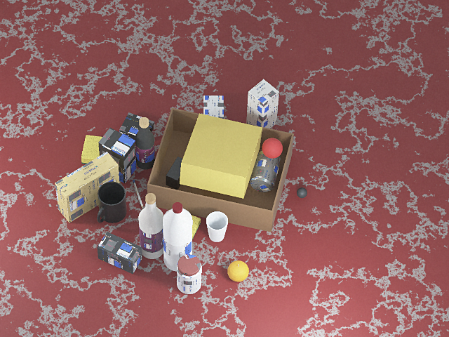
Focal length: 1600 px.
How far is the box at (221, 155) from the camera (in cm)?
493.9
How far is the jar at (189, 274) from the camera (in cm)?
500.9
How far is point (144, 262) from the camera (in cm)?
494.4
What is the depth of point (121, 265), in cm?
490.5
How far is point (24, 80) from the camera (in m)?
5.31
